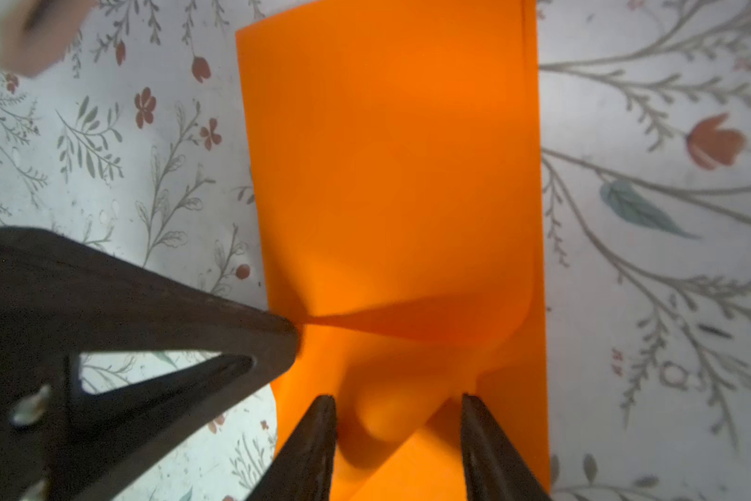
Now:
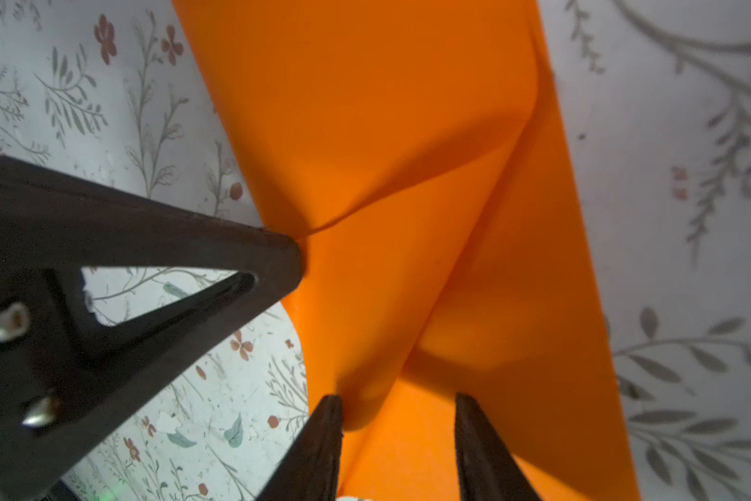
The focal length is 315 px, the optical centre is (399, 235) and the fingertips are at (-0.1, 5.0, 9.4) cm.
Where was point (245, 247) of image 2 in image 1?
[252, 333]
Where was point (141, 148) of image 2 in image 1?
[153, 207]
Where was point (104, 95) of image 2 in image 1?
[128, 152]
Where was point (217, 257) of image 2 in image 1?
[226, 341]
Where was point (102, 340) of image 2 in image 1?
[89, 411]
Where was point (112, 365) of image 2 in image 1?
[102, 443]
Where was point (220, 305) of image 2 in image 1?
[218, 385]
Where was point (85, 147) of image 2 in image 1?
[91, 189]
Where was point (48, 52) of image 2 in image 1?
[80, 98]
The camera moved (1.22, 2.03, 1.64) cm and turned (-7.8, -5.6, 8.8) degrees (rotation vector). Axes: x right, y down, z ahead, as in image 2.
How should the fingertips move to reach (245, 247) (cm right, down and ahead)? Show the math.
Match in image 1: (252, 333)
Lens distortion: small, but non-square pixels can throw off triangulation
Depth by eye ~ 9.1 cm
Right of the camera = (x - centre x) * depth / focal length = (245 - 399) * 9.1 / 315 = -4.4 cm
Down from the camera = (y - centre y) * depth / focal length = (247 - 235) * 9.1 / 315 = 0.3 cm
From the fingertips = (right, down, depth) - fingertips = (-4.4, 0.3, 9.1) - (-0.1, 5.0, 9.4) = (-4.3, -4.7, -0.3) cm
Between the fingers? no
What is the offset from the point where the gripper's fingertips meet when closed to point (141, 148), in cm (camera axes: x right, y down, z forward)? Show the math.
Match in image 1: (153, 207)
Lens distortion: small
Without the rotation = (153, 207) rotated by (7.8, 5.6, -8.8) degrees = (192, 201)
Shift in y = 201 - 148 = 53 px
Pixels from centre = 201 - 235 = -34 px
Depth = (focal length * move down - pixels from centre * move ahead) / shift = (315 * 2.03 - (-34) * 1.64) / 53 = (639.45 - (-55.76)) / 53 = 695.21 / 53 = 13.1 cm
Right of the camera ~ -10.8 cm
Down from the camera ~ -3.4 cm
From the fingertips = (right, down, depth) - fingertips = (-10.8, -3.4, 13.1) - (-0.1, 5.0, 9.4) = (-10.7, -8.4, 3.7) cm
Between the fingers? no
